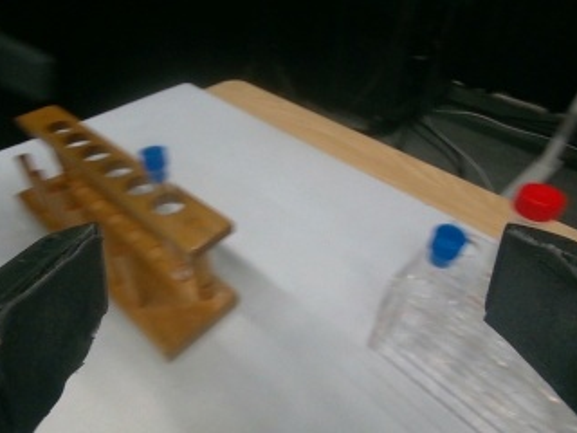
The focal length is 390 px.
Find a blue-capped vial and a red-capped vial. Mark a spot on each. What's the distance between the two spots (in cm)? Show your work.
Blue-capped vial: pixel (448, 244), depth ≈ 19.1 cm
Red-capped vial: pixel (538, 201), depth ≈ 19.6 cm
Gap in the image plane ≈ 5.3 cm
Depth gap = 19.6 - 19.1 = 0.5 cm
Total distance = √(gap in the image plane² + depth gap²) = √(5.3² + 0.5²) = 5.3 cm
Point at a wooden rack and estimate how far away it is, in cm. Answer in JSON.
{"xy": [136, 239], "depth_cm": 33.4}
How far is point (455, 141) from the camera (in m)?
1.644
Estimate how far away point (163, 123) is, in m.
0.512
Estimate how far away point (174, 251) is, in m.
0.323
